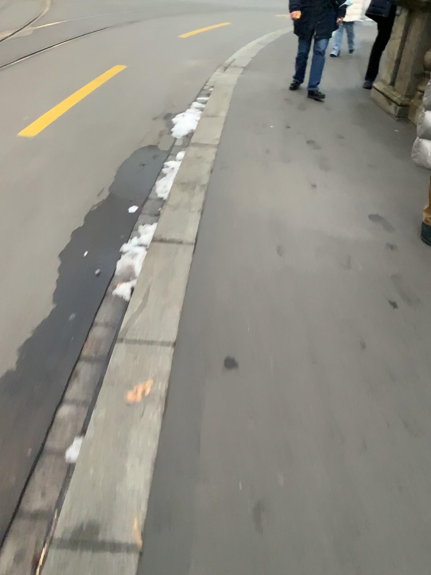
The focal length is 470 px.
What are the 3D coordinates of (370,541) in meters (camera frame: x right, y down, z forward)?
(0.43, 0.71, 1.29)

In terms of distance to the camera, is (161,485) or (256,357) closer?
(161,485)

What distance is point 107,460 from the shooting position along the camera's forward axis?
1.48 metres

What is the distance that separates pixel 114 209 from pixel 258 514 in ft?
7.23

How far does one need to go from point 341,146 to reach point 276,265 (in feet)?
6.62

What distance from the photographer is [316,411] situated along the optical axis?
166 cm

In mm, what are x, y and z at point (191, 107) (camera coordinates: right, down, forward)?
(-245, -1785, 4879)

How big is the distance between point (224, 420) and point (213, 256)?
1.05 metres

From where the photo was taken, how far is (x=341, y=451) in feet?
5.01

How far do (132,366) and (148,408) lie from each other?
8.3 inches

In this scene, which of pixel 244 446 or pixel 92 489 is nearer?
pixel 92 489

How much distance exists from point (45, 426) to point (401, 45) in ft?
15.1

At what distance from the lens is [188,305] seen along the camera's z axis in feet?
6.96

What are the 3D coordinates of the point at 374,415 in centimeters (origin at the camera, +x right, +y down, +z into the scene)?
(56, 47, 165)

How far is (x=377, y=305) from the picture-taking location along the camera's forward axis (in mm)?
2184

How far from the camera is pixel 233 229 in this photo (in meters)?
2.72

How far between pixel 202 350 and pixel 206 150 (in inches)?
89.9

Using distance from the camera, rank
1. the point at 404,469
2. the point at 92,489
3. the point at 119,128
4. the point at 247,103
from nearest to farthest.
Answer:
1. the point at 92,489
2. the point at 404,469
3. the point at 119,128
4. the point at 247,103

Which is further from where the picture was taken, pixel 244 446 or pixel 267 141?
pixel 267 141

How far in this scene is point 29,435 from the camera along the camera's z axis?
1.63 meters

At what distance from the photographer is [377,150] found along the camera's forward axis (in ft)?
12.9

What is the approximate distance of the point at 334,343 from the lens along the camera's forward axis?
77.0 inches

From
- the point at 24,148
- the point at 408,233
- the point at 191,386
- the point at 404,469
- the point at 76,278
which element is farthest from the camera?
the point at 24,148
